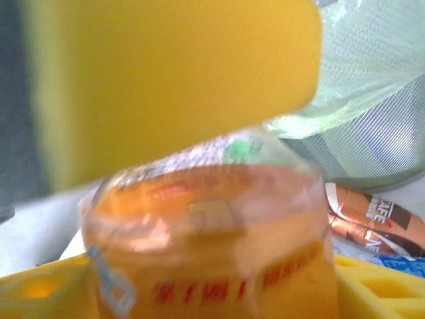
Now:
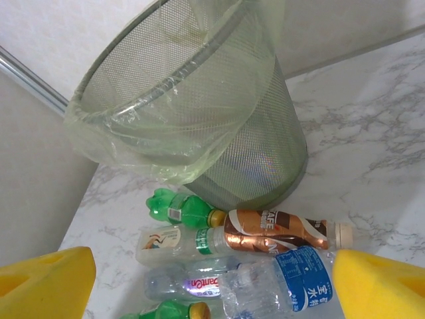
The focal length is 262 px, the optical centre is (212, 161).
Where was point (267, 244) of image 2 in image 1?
[367, 238]
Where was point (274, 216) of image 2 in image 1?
[389, 208]
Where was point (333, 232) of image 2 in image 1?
out of view
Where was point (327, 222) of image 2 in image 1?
out of view
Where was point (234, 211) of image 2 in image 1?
[332, 184]
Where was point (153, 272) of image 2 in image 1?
hidden
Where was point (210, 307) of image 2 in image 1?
hidden
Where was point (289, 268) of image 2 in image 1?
hidden
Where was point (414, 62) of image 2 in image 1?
out of view
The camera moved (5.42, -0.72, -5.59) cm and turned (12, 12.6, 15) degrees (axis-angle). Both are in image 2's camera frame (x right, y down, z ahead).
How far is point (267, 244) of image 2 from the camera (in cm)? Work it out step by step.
Match in image 1: (367, 238)
Lens distortion: small
Without the rotation = (367, 238) rotated by (-12, -12.6, -15) degrees = (325, 254)
Shift in x = 325 - 267 = 58 px
Pixels from centre = 325 - 212 = 113 px
Depth = (focal length × move right - pixels from centre × move ahead) / shift = (262 × 5.42 - 113 × (-5.59)) / 58 = (1420.04 - (-631.67)) / 58 = 2051.71 / 58 = 35.4 cm
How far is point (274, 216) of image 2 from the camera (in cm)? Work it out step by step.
Match in image 1: (389, 208)
Lens distortion: small
Without the rotation = (389, 208) rotated by (-12, -12.6, -15) degrees = (332, 220)
Shift in x = 332 - 274 = 58 px
Pixels from centre = 332 - 212 = 120 px
Depth = (focal length × move right - pixels from centre × move ahead) / shift = (262 × 5.42 - 120 × (-5.59)) / 58 = (1420.04 - (-670.8)) / 58 = 2090.84 / 58 = 36.0 cm
